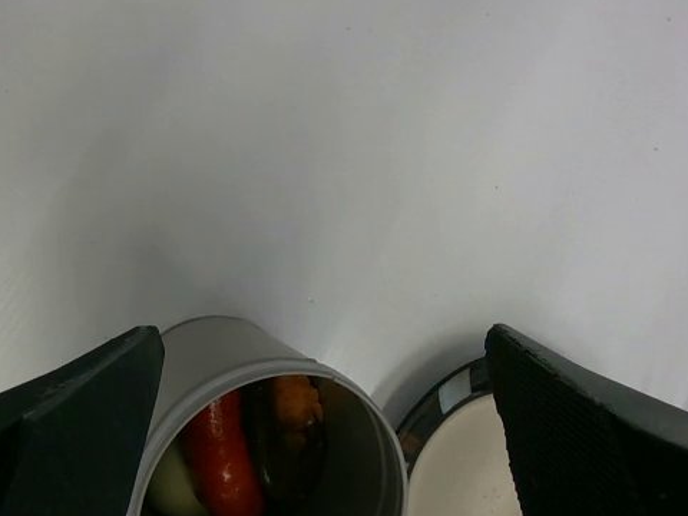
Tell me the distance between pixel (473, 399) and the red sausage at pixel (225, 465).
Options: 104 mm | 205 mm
205 mm
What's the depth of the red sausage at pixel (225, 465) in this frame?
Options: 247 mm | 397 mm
247 mm
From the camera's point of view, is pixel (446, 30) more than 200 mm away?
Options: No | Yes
Yes
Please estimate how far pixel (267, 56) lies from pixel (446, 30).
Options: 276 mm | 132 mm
132 mm
